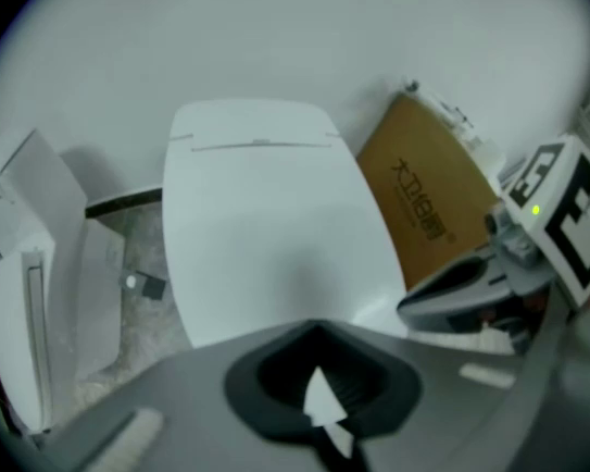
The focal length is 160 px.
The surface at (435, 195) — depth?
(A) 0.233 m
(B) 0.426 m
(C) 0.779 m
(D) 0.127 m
B
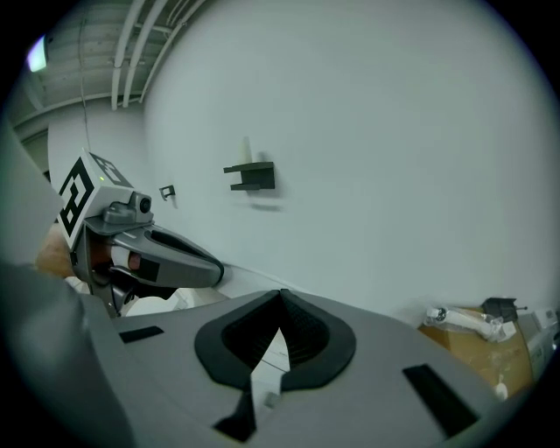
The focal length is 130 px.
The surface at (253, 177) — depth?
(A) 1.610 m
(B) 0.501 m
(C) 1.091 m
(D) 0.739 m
B
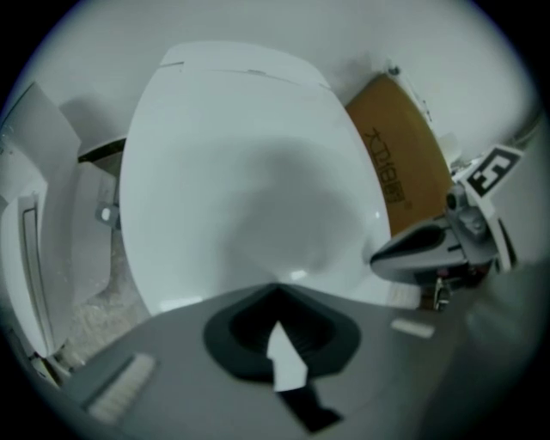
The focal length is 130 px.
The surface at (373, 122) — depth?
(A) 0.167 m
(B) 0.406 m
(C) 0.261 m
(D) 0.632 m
B
